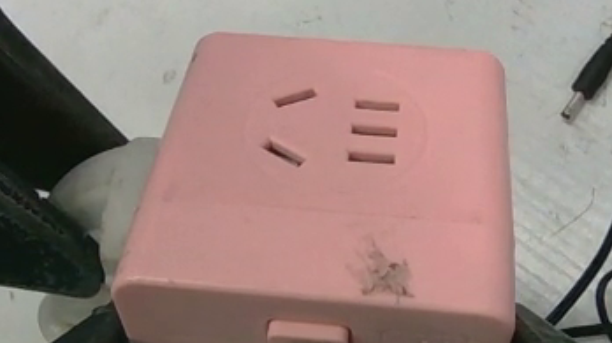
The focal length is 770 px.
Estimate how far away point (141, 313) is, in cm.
11.4
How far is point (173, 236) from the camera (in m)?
0.113
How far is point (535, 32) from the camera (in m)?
0.267
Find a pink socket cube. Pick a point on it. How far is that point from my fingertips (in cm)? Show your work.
Where the fingertips would meet: at (316, 314), depth ≈ 14.9 cm
Pink socket cube: at (313, 291), depth ≈ 10.7 cm
Forward = object depth - fingertip depth = 10.7 - 14.9 = -4.2 cm
Right of the fingertips ≈ 0.0 cm
Down from the fingertips ≈ -0.8 cm
Distance = sqrt(forward^2 + right^2 + down^2) = sqrt((-4.2)^2 + 0.0^2 + (-0.8)^2) = 4.3 cm
